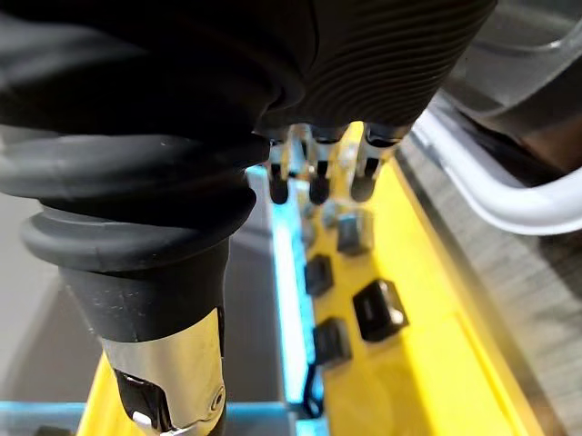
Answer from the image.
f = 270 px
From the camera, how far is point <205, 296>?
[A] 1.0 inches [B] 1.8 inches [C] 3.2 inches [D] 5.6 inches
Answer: C
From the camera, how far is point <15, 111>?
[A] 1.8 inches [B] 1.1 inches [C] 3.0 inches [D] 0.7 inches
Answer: A
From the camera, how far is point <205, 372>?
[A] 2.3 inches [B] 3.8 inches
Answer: B
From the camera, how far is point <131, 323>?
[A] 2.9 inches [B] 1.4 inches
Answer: A
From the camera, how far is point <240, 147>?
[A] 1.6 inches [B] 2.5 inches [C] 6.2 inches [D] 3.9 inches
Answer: B
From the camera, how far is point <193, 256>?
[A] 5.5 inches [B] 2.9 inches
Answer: B
